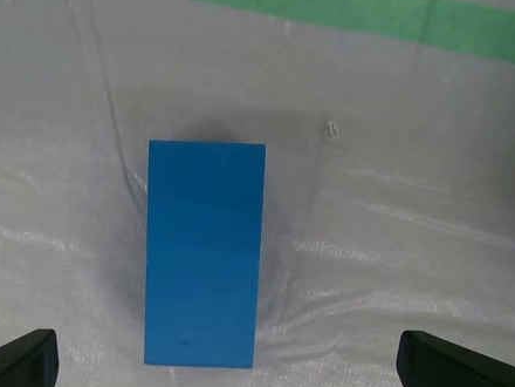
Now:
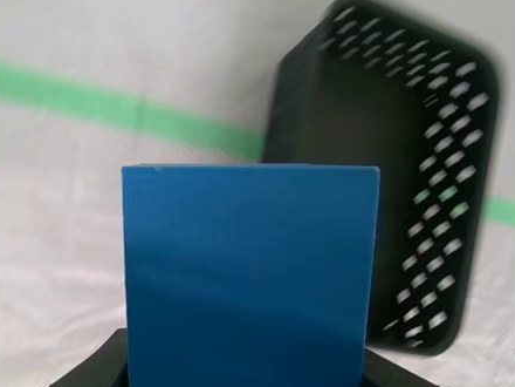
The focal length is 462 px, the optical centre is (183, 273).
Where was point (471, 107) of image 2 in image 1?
out of view
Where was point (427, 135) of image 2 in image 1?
out of view
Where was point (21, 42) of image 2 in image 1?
out of view
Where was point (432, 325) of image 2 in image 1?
out of view
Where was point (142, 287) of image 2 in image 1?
moved
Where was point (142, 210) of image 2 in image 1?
moved
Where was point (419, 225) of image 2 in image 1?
out of view
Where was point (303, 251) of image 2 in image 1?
moved
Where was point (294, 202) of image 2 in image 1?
moved
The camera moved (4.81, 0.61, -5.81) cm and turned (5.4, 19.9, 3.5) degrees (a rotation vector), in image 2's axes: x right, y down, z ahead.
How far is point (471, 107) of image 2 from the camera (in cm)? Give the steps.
In image 1: out of view, so can't triangulate
Depth by eye ≈ 29.8 cm
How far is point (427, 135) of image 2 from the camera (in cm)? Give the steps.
In image 1: out of view, so can't triangulate
Depth by eye ≈ 32.9 cm
